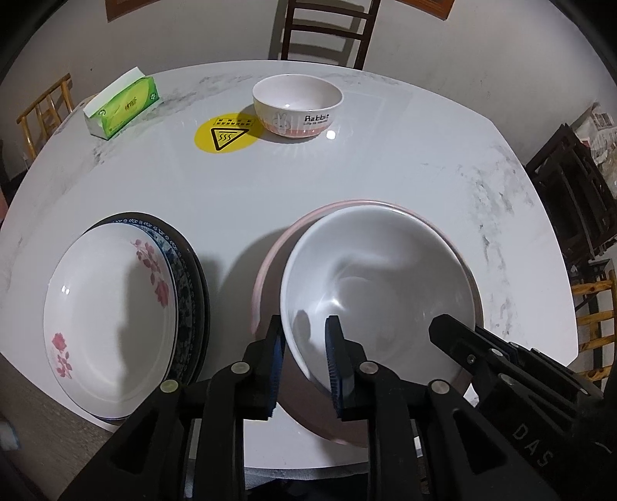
farther target (the spot at column 442, row 335, the spot at column 123, row 367): spot at column 123, row 367
the spot at column 491, row 308 or the spot at column 235, row 138 in front: spot at column 491, row 308
the spot at column 106, row 271 camera range (metres): 0.171
the spot at column 123, row 367 ↔ the spot at column 442, row 335 distance (metres): 0.248
camera depth of the spot at column 207, row 259 (metres): 0.207
